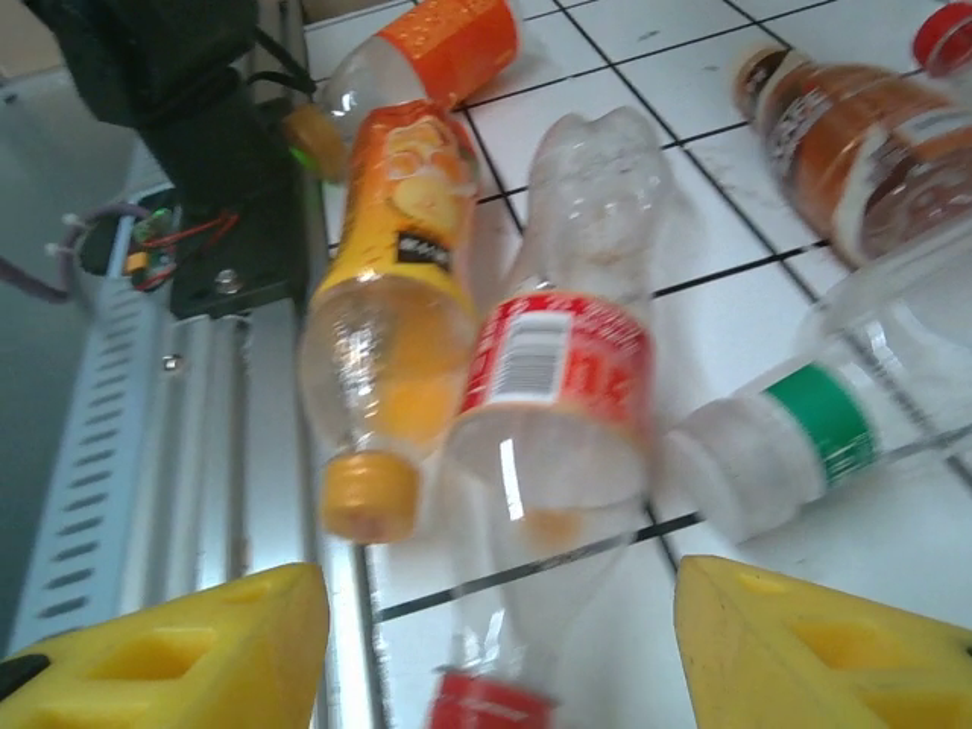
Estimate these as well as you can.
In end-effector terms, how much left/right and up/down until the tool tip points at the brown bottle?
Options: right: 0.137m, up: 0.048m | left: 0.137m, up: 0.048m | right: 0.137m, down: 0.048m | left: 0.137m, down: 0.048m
right: 0.137m, up: 0.048m
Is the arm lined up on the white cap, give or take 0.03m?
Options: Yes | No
No
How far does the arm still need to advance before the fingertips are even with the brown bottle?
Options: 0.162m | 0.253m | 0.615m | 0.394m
0.162m
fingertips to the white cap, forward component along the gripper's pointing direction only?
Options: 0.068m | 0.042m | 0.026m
0.068m
